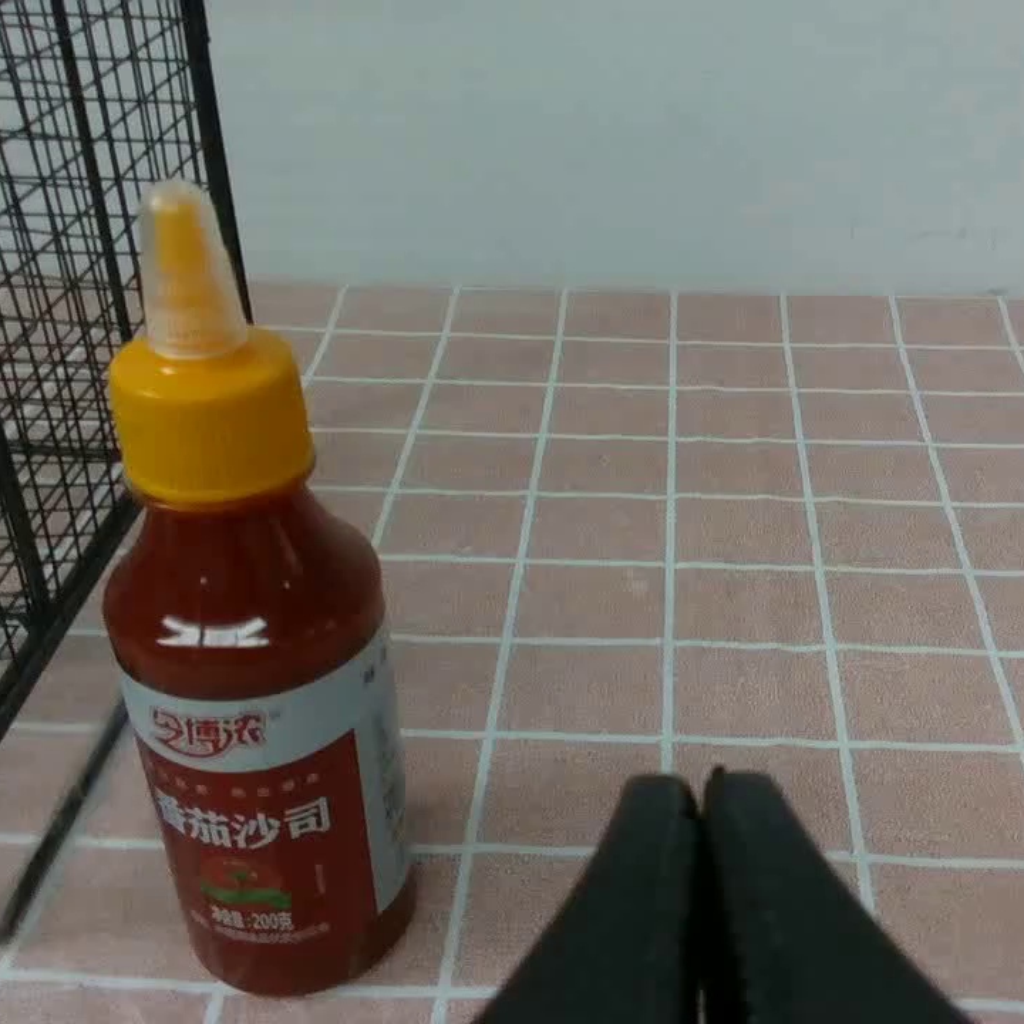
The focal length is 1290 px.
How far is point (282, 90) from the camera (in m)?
0.54
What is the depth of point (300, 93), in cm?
54.4
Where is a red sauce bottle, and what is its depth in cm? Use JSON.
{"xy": [243, 606], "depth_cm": 22.4}
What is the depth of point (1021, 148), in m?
0.56
